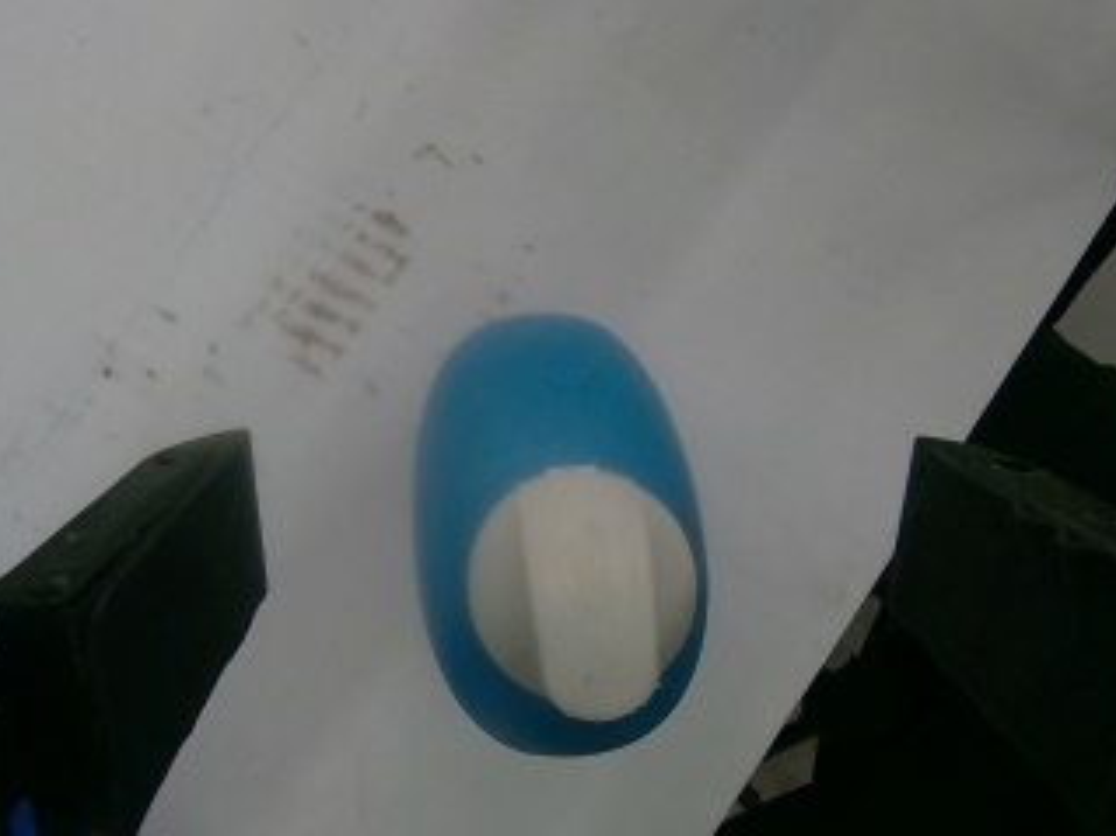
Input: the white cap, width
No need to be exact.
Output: approximately 32 millimetres
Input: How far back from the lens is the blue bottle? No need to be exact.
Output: approximately 106 millimetres
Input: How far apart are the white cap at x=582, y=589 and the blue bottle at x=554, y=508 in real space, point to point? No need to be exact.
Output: approximately 12 millimetres
